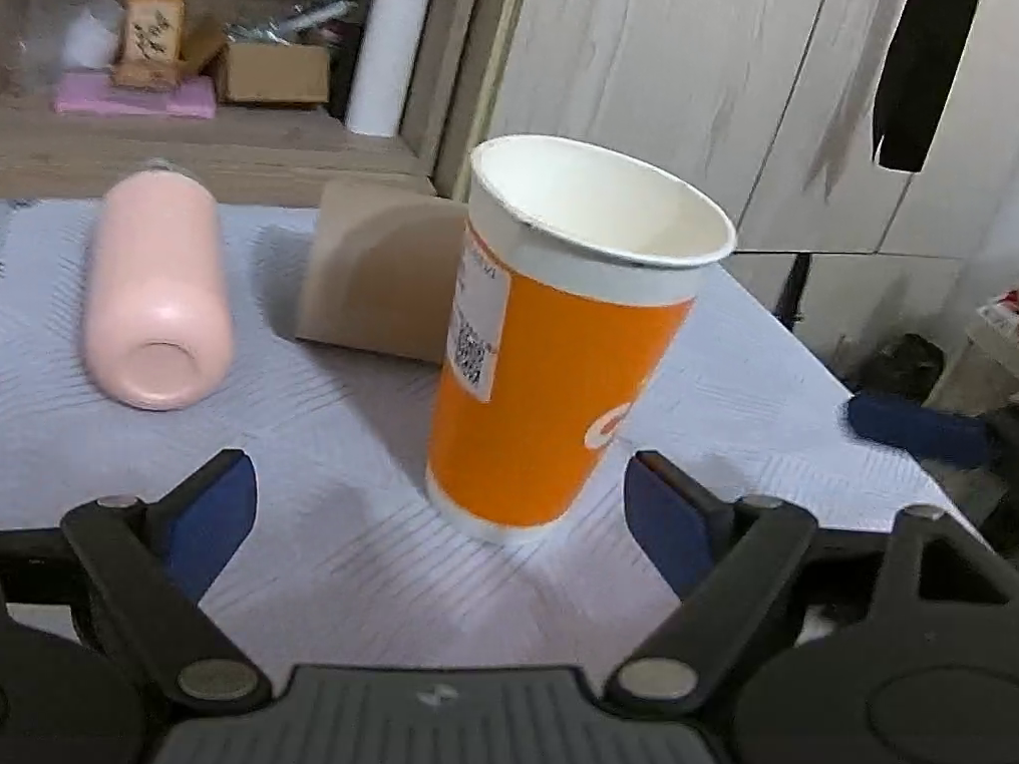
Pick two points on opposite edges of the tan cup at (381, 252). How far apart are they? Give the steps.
Physical span: about 7.7 cm
Edges: (364, 351), (395, 180)
Span in the image = sqrt((395 - 364)^2 + (351 - 180)^2) = 174 px
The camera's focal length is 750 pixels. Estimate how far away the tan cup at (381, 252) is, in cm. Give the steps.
Distance from the camera = focal length * physical span / span in the image = 750 * 7.7 / 174 = 33.2 cm
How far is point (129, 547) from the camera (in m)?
0.082
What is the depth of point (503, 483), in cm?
25.1
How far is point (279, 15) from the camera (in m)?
0.903
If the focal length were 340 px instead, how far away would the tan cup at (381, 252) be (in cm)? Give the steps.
Distance from the camera = focal length * physical span / span in the image = 340 * 7.7 / 174 = 15.0 cm
